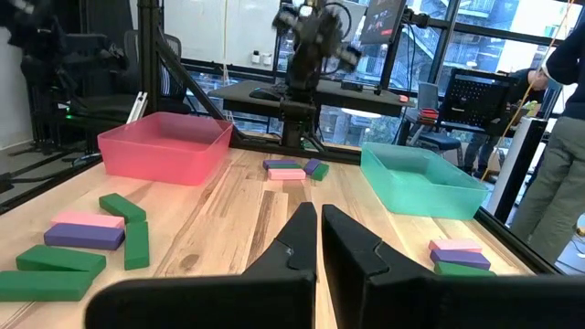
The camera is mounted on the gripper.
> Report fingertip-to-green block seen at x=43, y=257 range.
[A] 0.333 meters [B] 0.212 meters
[A]
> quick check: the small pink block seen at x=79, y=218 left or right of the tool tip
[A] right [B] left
[B]
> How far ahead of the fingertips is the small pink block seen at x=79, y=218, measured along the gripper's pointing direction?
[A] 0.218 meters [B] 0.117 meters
[A]
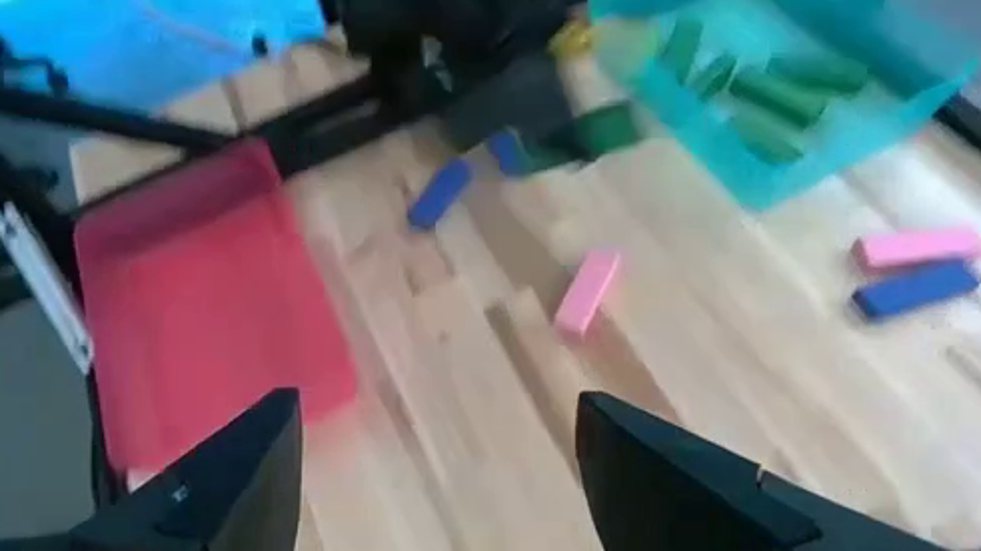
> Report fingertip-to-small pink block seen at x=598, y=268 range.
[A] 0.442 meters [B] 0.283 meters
[A]
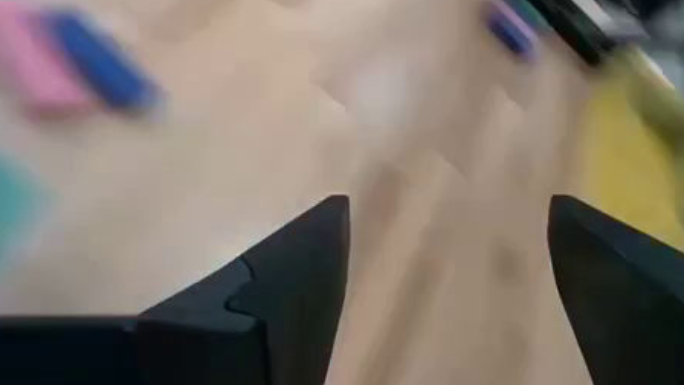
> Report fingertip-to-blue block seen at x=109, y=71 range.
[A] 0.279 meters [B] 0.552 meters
[A]
